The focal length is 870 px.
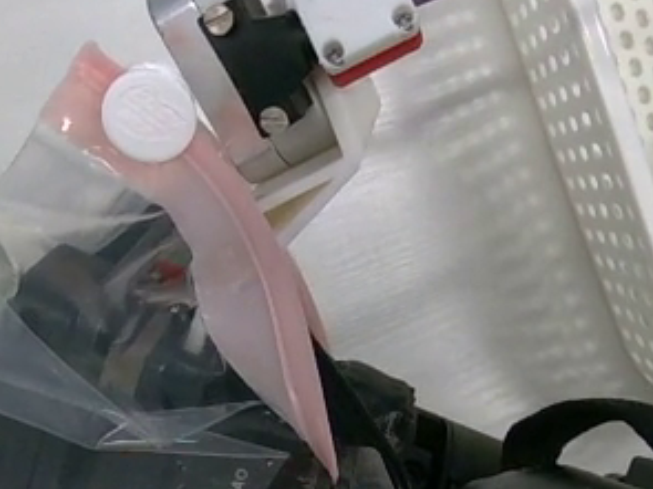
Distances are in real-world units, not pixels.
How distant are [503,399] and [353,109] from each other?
8.36 inches

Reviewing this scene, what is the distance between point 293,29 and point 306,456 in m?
0.08

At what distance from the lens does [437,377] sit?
1.125 ft

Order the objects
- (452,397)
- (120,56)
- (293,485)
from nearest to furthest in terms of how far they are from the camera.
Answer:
(293,485) < (120,56) < (452,397)

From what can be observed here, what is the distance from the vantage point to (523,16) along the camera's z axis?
0.33 m

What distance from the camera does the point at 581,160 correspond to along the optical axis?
0.33 m

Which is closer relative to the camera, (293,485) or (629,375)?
(293,485)

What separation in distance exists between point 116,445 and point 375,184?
0.19 meters

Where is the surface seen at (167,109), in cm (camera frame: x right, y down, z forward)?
(-2.4, -2.0, 13.7)

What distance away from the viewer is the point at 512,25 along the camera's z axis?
0.35 meters

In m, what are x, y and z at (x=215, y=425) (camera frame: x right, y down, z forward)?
(-0.022, 0.036, 0.168)

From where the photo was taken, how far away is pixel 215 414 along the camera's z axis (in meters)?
0.17

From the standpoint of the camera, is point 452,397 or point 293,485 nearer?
point 293,485

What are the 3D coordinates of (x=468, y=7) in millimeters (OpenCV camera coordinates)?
(56, -93, 355)

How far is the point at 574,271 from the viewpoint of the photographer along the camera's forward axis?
0.36m

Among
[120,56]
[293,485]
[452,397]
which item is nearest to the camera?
[293,485]

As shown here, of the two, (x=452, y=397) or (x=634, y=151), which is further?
(x=452, y=397)

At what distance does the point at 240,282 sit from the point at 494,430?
232mm

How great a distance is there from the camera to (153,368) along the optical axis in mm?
173

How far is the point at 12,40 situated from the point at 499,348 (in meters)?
0.21

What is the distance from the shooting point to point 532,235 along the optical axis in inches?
14.02

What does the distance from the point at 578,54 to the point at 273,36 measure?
0.16m

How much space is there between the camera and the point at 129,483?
0.572ft
